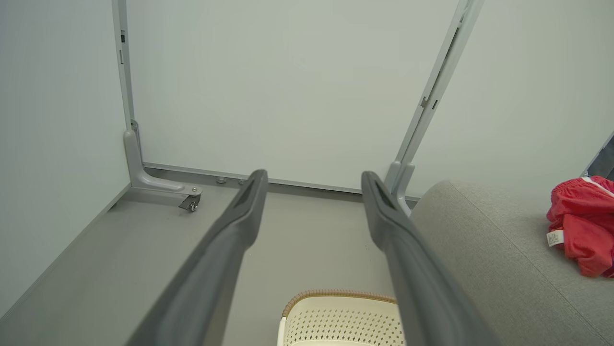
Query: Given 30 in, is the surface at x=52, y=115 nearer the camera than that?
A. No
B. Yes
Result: B
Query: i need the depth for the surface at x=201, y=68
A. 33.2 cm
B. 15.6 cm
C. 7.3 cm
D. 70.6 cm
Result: D
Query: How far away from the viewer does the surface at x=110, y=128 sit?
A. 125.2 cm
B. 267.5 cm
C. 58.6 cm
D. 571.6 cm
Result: C
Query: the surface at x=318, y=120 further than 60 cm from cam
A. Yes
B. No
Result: A
